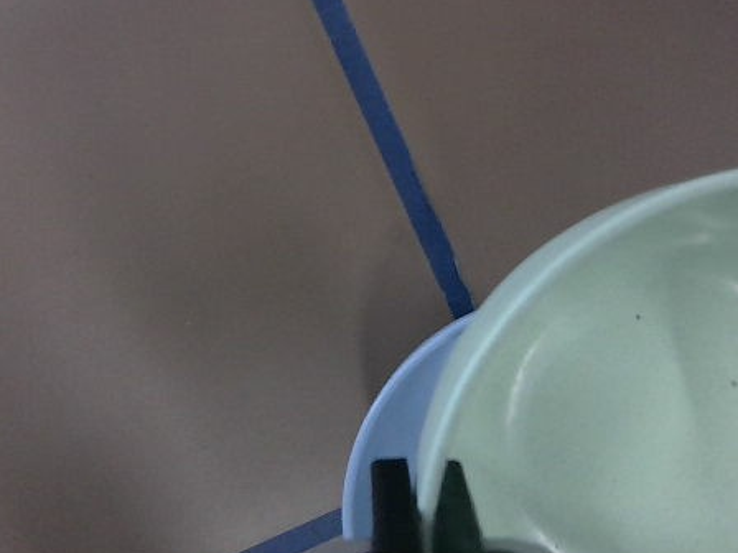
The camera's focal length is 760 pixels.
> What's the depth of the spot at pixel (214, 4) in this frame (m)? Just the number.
0.272
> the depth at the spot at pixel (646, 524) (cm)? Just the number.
19.5
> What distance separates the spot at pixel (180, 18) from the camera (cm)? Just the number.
27.3
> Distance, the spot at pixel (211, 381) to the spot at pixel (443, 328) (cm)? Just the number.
9.1
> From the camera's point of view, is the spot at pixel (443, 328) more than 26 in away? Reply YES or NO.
NO
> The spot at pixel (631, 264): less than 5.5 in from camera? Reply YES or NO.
NO
